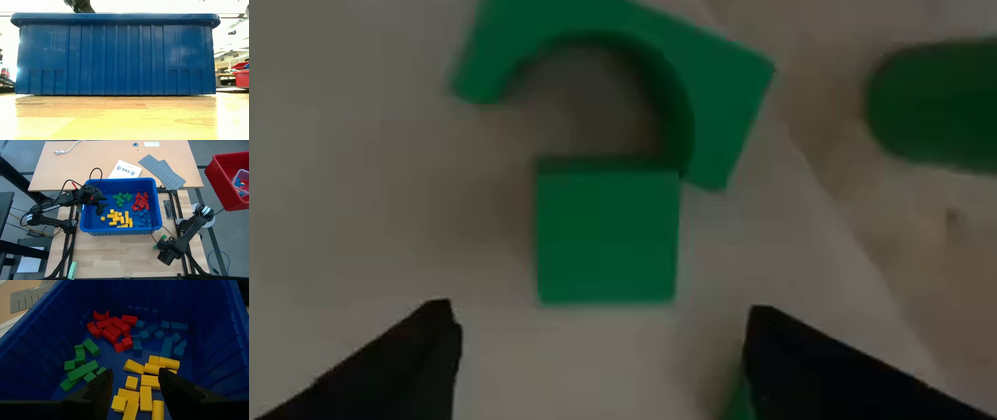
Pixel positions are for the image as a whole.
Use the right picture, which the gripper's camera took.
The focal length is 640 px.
lens-to-green cube at (x=605, y=230) distance = 13 cm
finger alignment to the green cube at (x=605, y=230) = right by 0 cm / up by 1 cm
the green arch block at (x=633, y=24) gripper-relative location = right by 1 cm / up by 5 cm / forward by 3 cm
